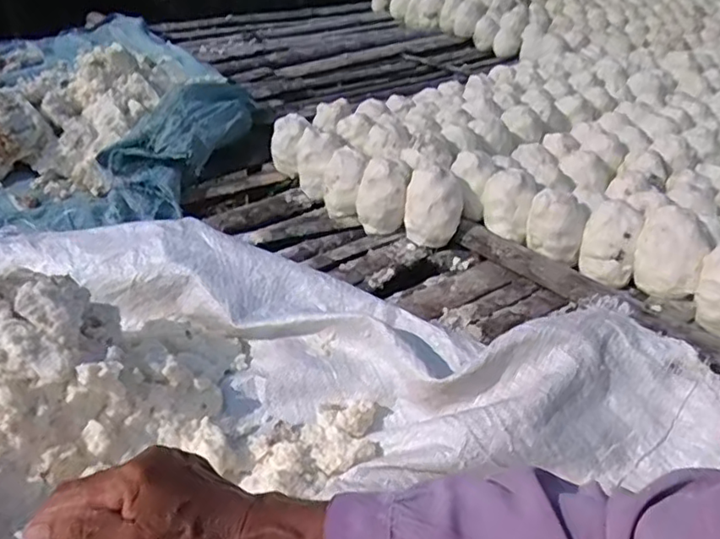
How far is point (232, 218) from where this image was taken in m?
0.969

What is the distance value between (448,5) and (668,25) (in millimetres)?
564

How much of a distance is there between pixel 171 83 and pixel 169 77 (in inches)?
0.68

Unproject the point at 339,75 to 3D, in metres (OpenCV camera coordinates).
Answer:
(-0.051, -0.475, 1.512)

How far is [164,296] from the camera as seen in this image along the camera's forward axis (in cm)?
74.8

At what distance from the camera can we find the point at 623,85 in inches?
46.00

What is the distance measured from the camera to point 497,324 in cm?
75.9

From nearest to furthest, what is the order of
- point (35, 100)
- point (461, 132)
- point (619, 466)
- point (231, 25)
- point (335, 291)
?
point (619, 466), point (335, 291), point (461, 132), point (35, 100), point (231, 25)

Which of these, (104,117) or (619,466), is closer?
(619,466)

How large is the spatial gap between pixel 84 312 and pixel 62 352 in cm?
5.8

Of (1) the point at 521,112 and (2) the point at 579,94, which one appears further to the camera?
(2) the point at 579,94

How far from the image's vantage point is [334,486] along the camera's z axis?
573mm

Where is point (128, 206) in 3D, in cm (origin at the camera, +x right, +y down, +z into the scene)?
(-34.7, -9.4, 92.8)

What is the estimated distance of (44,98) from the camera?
1.061 meters

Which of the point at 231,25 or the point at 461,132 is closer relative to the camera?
the point at 461,132

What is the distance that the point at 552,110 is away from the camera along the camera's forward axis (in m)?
1.080

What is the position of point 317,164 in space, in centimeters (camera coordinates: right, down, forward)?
(-6.8, -16.7, 98.1)

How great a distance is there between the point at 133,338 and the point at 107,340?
0.078 meters

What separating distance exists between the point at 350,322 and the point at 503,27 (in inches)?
46.77

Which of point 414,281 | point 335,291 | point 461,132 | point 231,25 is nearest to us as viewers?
point 335,291

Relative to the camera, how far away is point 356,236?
92.5cm

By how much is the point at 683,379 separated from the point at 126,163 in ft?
2.701

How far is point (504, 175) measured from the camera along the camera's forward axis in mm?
876
